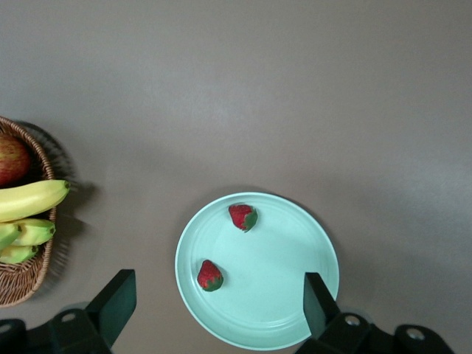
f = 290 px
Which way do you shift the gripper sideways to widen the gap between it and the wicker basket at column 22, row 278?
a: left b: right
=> b
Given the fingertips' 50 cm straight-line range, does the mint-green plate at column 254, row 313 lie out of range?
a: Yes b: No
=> b
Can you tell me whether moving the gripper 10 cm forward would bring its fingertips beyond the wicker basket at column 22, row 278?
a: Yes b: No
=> b
